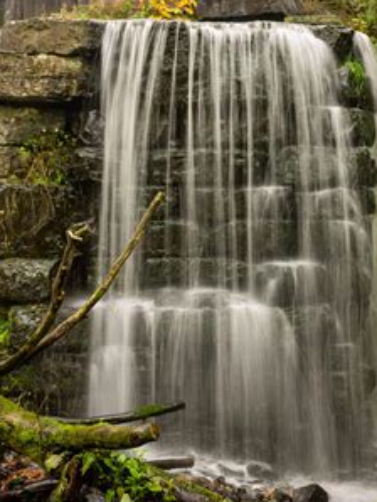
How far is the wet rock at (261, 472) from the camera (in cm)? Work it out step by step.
Opposite edges: (245, 468), (277, 475)
True span ≈ 25.0 cm
Span in pixels = √((277 − 245)² + (475 − 468)²) = 33 px
Focal length ≈ 660 px
Depth = focal length × true span / span in pixels = 660 × 25.0 / 33 = 500.0 cm
